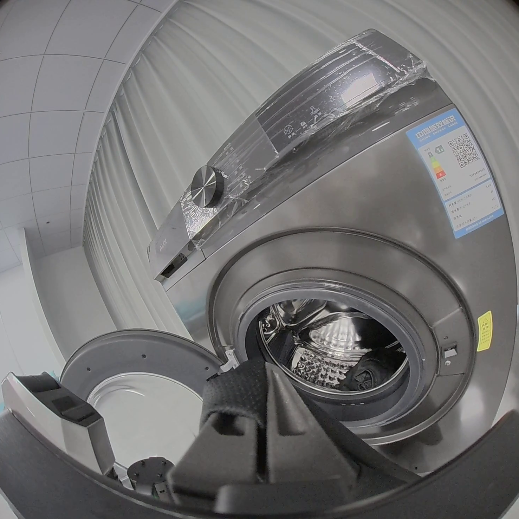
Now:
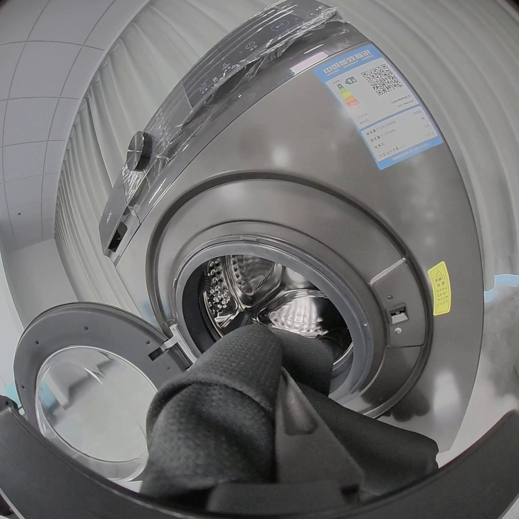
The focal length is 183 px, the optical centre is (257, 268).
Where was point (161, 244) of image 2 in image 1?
[227, 279]
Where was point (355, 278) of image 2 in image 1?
[419, 322]
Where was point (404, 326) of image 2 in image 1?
[453, 359]
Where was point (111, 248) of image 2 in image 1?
[164, 274]
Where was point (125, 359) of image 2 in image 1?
[182, 383]
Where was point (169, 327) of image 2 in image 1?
[225, 351]
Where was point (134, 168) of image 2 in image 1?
[204, 205]
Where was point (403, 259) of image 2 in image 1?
[460, 308]
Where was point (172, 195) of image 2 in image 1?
[249, 237]
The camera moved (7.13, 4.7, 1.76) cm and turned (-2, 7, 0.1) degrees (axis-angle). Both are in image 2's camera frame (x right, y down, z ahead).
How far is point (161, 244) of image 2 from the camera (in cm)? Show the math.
Same point in image 1: (227, 279)
Lens distortion: too large to triangulate
Depth by eye ≈ 27.5 cm
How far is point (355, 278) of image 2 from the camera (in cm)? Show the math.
Same point in image 1: (419, 322)
Lens distortion: too large to triangulate
Depth by eye ≈ 16.9 cm
